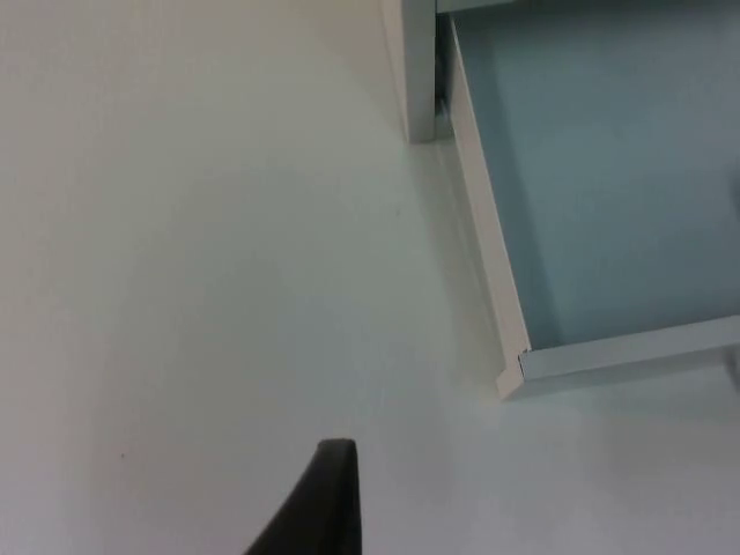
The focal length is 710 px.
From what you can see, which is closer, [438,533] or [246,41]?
[438,533]

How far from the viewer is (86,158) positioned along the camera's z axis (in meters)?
0.429

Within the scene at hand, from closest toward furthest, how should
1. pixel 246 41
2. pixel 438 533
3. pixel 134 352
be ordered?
1. pixel 438 533
2. pixel 134 352
3. pixel 246 41

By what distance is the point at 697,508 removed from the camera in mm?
327

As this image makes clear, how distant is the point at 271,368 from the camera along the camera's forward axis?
0.369m

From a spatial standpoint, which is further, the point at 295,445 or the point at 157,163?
the point at 157,163

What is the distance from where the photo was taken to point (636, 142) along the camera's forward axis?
40.2 centimetres

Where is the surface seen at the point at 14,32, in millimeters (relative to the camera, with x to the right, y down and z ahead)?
(-239, -171, 474)

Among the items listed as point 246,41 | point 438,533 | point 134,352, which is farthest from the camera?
point 246,41

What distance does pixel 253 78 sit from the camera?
44.4 cm

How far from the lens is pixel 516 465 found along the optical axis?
34.0cm

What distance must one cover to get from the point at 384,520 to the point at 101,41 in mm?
351

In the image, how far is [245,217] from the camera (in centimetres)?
40.5

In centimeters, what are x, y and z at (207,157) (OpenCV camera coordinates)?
(-9.9, -7.9, 42.3)

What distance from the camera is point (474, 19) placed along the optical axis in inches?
16.51

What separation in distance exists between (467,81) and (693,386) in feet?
0.606

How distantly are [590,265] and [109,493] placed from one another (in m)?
0.270

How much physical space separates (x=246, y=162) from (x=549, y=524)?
258 mm

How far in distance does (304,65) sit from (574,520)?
0.304 m

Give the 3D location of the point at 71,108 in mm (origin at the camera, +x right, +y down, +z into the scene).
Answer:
(-189, -113, 445)

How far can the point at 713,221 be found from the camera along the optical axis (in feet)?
1.250

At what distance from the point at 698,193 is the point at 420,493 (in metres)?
0.220

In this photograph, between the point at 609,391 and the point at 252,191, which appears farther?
the point at 252,191
